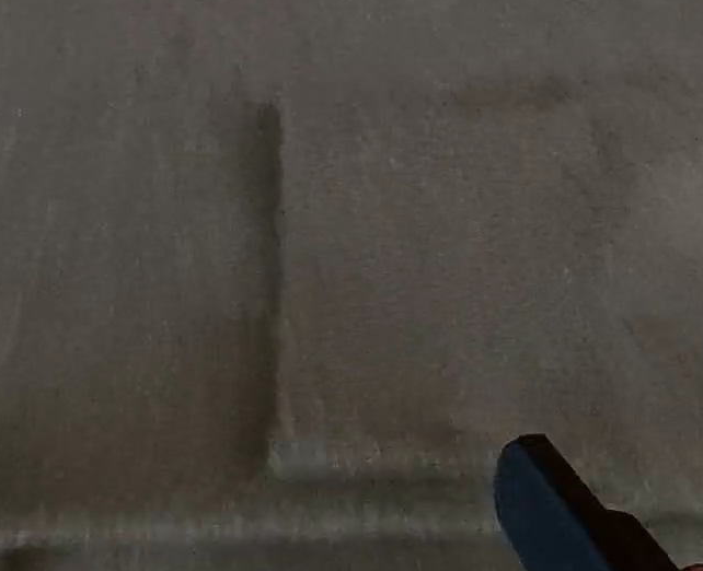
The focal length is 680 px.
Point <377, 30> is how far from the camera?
About 0.205 metres.
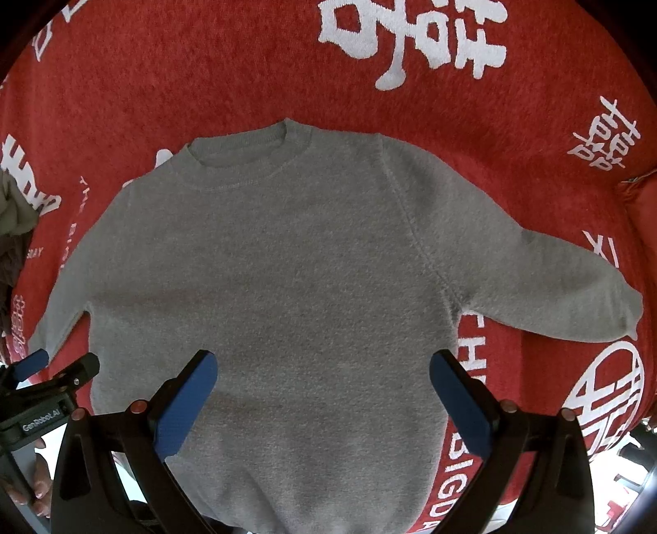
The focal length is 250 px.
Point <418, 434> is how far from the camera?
About 0.169 metres.
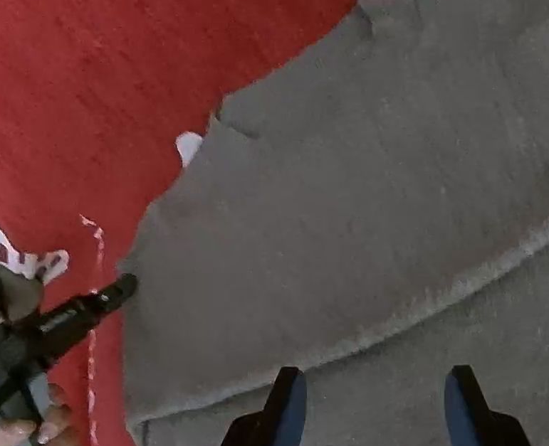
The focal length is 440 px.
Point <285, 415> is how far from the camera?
About 0.093 metres.
